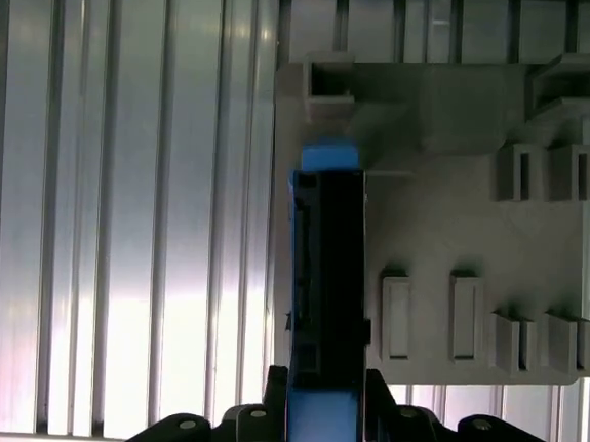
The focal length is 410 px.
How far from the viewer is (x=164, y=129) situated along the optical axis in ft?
0.933

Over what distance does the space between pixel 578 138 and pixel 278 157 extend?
0.203 m

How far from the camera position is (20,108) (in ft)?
0.943

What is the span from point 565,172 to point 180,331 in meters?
0.278

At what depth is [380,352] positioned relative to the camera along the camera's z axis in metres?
0.268

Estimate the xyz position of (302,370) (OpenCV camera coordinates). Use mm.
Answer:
(2, 46, 124)

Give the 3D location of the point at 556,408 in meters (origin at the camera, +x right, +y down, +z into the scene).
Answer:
(0.184, 0.132, 0.278)

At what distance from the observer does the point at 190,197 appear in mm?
284

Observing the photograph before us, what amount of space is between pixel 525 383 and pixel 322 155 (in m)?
0.236

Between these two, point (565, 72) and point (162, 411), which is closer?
point (565, 72)

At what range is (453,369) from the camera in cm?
27.0

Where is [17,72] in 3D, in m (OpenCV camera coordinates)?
(-0.195, -0.105, 0.287)

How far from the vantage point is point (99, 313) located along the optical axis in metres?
0.287

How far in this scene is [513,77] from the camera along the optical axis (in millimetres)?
270

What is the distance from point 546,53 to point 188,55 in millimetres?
248

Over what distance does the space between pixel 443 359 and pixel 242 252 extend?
155mm

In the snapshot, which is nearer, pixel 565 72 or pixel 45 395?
pixel 565 72

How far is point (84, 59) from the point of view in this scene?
28.6 centimetres

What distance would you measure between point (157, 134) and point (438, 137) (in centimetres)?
19.3

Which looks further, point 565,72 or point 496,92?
point 496,92

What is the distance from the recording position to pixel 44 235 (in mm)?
288
